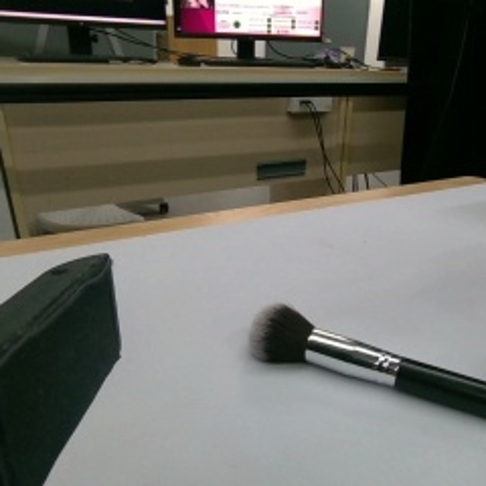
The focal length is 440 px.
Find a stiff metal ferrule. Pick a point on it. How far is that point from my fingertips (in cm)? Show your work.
Where the fingertips would meet: at (315, 272), depth ≈ 11.4 cm
Stiff metal ferrule: at (335, 351), depth ≈ 24.5 cm
Forward = object depth - fingertip depth = 24.5 - 11.4 = 13.1 cm
Right of the fingertips ≈ 2.2 cm
Down from the fingertips ≈ 5.3 cm
Straight-line distance = √(forward² + right² + down²) = √(13.1² + 2.2² + 5.3²) = 14.3 cm
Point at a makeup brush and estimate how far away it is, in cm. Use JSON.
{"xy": [288, 341], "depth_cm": 25.0}
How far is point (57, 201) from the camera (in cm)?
133.4
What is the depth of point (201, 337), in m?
0.277
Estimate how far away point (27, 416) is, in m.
0.063
